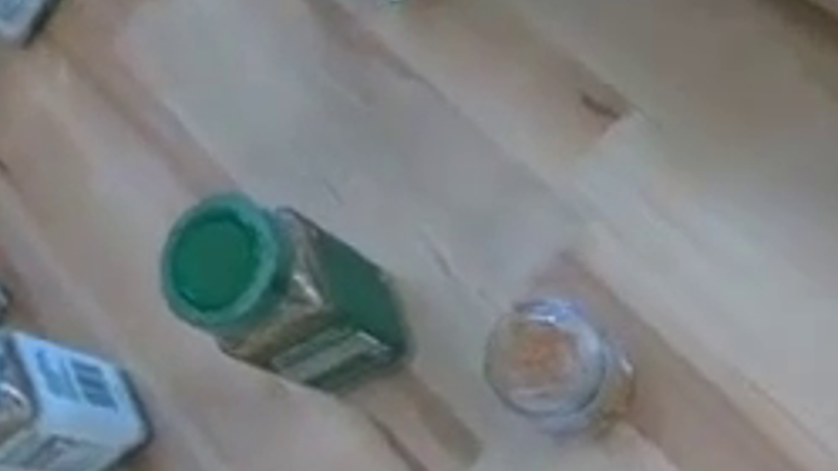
If a hand at the photo's centre retreats from the green-labelled jar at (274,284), does it go left or right?
right

In an unaltered print of this photo, which half, left or right, should you tell a friend to check for the green-labelled jar?
left

